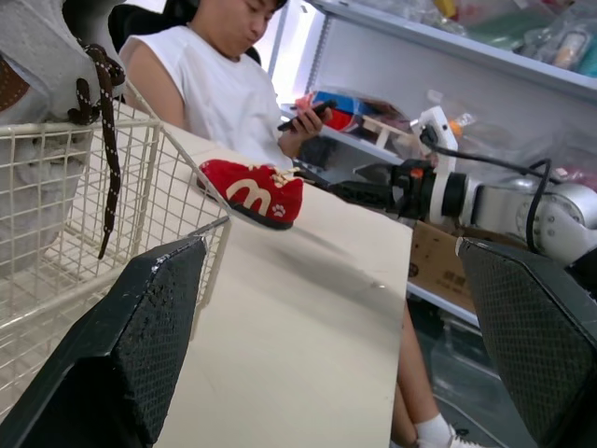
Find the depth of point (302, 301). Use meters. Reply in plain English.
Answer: Point (302, 301) appears at a camera distance of 0.360 m.
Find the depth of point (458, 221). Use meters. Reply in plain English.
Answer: Point (458, 221) appears at a camera distance of 0.400 m.
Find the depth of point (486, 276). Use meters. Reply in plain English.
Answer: Point (486, 276) appears at a camera distance of 0.089 m.
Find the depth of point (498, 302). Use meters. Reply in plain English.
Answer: Point (498, 302) appears at a camera distance of 0.083 m.
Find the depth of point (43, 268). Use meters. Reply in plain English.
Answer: Point (43, 268) appears at a camera distance of 0.279 m.
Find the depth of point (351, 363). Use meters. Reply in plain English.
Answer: Point (351, 363) appears at a camera distance of 0.309 m.
